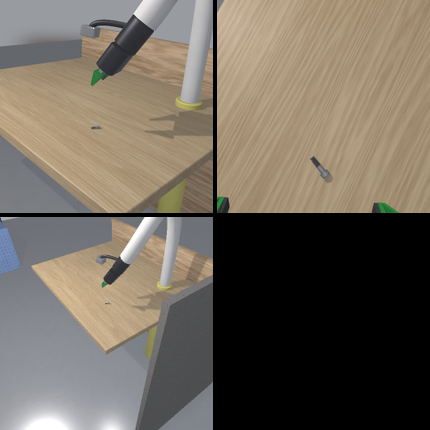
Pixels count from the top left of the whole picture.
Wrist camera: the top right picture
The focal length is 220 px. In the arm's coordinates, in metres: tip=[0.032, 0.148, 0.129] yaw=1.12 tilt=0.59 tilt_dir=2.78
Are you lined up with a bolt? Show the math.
Bolt: at (320, 168)
Where the gripper would land: (310, 168)
Gap right in the image ≈ 0.010 m
Gap up in the image ≈ 0.002 m
Image right, in the arm's axes = (cos(yaw), sin(yaw)) = (cos(1.12), sin(1.12)) = (0.436, 0.900)
Image up, in the arm's axes = (-sin(yaw), cos(yaw)) = (-0.900, 0.436)
Move = gap right * image right + gap up * image up = 0.010 * (0.436, 0.900) + 0.002 * (-0.900, 0.436) = (0.003, 0.010) m
Target = tip + move = (0.032, 0.148) + (0.003, 0.010) = (0.035, 0.158) m
Length of the move = sqrt(0.003^2 + 0.010^2) = 0.010 m
Lined up (within 0.02 m)? 0.010 < 0.02, so yes
